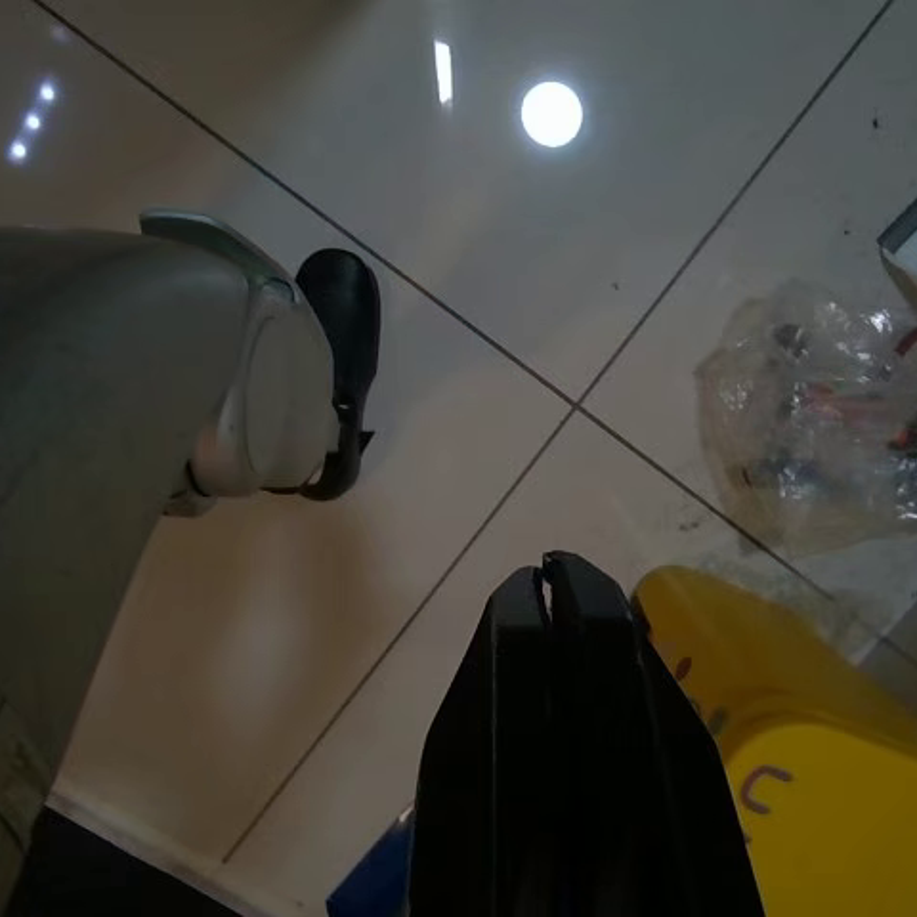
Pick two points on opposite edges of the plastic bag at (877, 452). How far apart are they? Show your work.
True span ≈ 17.6 cm
Endpoints: (856, 309), (890, 533)
Apparent span = √((890 − 856)² + (533 − 309)²) = 227 px
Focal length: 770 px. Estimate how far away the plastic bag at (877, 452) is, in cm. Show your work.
Distance from the camera = focal length × true span / apparent span = 770 × 17.6 / 227 = 59.7 cm
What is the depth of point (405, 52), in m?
0.58
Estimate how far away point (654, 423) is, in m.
0.65
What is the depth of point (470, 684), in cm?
8.0
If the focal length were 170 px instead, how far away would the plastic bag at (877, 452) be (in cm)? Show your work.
Distance from the camera = focal length × true span / apparent span = 170 × 17.6 / 227 = 13.2 cm
